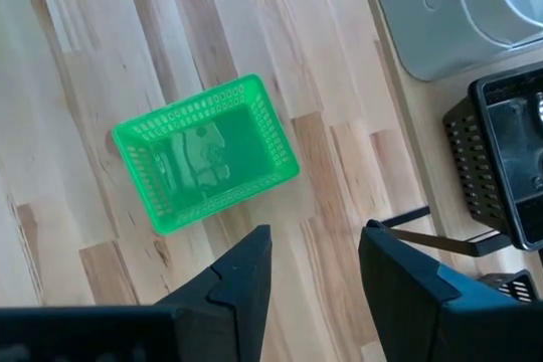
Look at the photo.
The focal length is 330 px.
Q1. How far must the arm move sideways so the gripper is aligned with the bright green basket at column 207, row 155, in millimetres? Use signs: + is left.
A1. +101

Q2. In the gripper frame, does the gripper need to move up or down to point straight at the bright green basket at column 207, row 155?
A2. down

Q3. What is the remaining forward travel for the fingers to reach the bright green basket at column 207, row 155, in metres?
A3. 0.266

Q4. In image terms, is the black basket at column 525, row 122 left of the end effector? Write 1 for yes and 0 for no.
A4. 0

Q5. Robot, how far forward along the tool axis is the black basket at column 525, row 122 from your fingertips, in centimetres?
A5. 16.8

